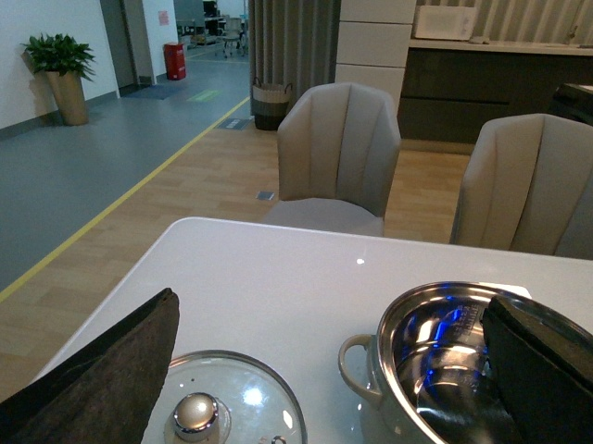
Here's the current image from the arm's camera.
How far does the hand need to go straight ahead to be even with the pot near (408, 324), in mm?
226 millimeters
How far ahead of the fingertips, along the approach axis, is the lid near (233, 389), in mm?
223 millimeters
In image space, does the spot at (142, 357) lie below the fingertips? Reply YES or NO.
YES
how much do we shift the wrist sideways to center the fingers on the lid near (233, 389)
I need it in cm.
left: 8.8 centimeters
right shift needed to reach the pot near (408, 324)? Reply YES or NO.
YES
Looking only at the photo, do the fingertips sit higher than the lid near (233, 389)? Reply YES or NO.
YES
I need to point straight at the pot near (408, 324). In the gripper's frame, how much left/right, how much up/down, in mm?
right: 117 millimeters, then down: 232 millimeters
